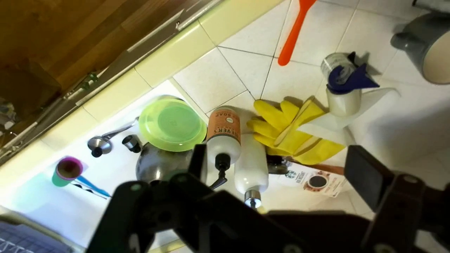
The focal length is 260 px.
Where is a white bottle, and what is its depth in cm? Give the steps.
Location: (250, 166)
Opposite edges: (234, 170), (268, 170)
Size in pixels = 268 − 234 = 34 px
Actual size ≈ 6.6 cm
Depth = focal length × actual size / size in pixels = 260 × 6.6 / 34 = 50.5 cm
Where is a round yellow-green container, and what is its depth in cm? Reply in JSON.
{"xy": [172, 127], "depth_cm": 73.0}
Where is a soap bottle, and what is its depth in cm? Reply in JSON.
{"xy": [224, 124], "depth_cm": 48.7}
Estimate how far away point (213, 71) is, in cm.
49.4
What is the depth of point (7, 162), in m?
0.646
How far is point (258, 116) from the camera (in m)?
0.555
